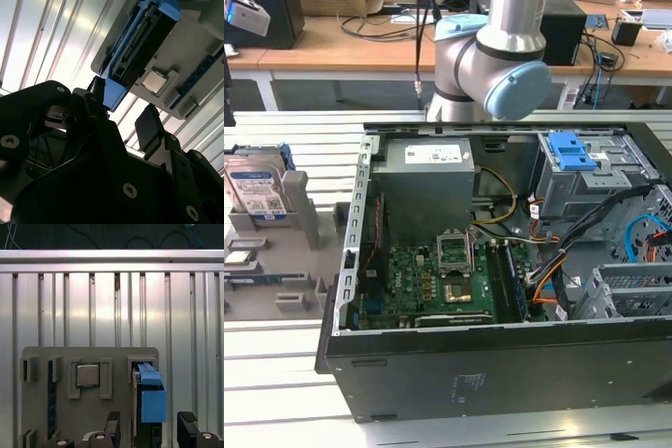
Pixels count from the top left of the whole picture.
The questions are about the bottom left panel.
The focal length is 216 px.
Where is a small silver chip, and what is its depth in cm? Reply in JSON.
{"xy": [88, 375], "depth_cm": 31.8}
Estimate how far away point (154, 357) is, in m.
0.330
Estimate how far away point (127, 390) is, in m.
0.326
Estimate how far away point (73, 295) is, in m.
0.338
